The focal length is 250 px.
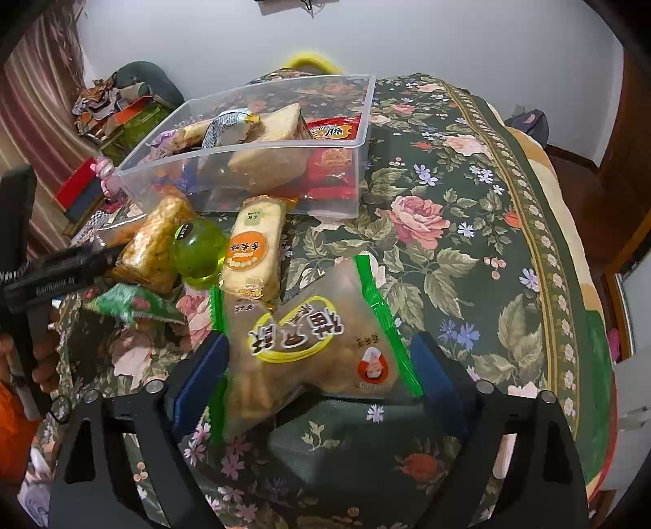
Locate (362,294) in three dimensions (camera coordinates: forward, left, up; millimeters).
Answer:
(113, -20, -11)

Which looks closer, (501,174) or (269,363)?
(269,363)

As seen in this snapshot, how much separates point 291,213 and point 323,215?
2.7 cm

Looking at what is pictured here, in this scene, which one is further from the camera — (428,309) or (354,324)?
(428,309)

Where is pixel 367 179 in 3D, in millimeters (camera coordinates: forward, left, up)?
(217, -45, 83)

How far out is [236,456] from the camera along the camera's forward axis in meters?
0.100

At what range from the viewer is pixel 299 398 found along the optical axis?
124mm

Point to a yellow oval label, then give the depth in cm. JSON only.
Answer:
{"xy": [309, 334], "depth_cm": 10.4}

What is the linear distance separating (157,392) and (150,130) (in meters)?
1.775

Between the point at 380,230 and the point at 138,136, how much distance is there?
1673mm

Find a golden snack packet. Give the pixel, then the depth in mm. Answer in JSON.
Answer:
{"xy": [150, 247], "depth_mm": 153}

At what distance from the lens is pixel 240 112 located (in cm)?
17.7

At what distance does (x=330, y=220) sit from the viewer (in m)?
0.193

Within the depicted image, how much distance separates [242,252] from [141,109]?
1.732 m

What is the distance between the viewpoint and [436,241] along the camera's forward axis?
16.5 centimetres

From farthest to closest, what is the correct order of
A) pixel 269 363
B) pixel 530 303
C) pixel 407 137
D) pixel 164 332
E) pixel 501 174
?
1. pixel 407 137
2. pixel 501 174
3. pixel 164 332
4. pixel 530 303
5. pixel 269 363

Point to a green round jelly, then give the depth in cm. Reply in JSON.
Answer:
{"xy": [198, 251], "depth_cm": 15.7}

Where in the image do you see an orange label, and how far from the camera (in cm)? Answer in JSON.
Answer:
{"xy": [252, 251], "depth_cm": 15.4}

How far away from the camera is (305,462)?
9.9 centimetres

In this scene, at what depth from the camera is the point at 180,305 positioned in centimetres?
16.8

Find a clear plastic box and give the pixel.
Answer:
[358,135]

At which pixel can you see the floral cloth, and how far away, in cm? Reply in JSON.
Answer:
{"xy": [448, 245], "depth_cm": 16.1}

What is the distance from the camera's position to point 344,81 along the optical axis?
21.5 cm
